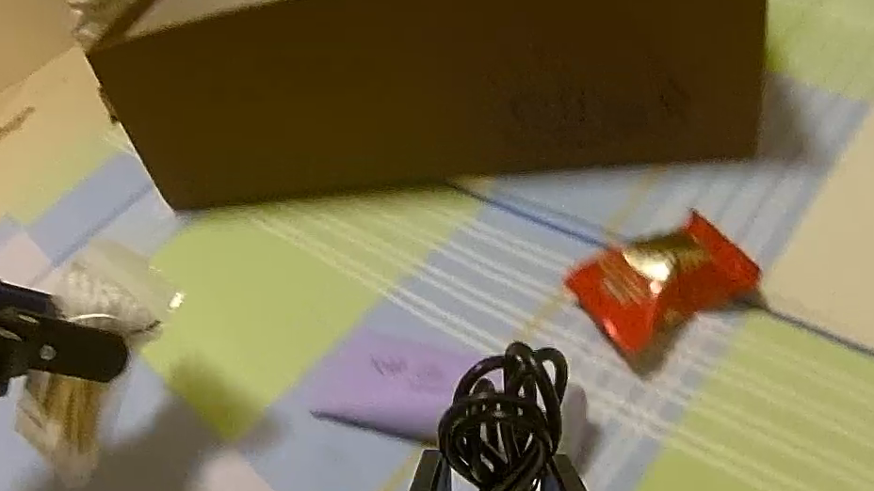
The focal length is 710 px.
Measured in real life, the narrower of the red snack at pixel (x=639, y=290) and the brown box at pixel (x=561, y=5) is the red snack.
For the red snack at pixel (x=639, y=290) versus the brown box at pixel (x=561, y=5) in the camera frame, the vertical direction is down.
